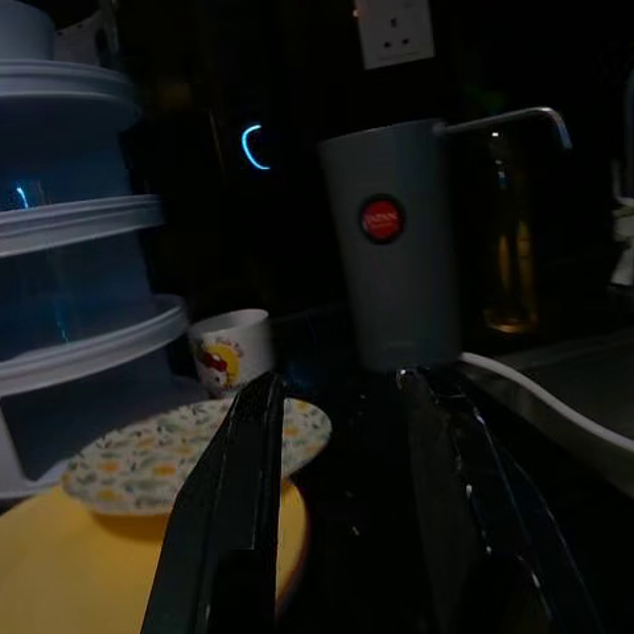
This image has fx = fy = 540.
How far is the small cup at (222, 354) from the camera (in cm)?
53.3
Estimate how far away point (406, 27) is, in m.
0.591
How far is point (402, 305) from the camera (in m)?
0.529
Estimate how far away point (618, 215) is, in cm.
61.9
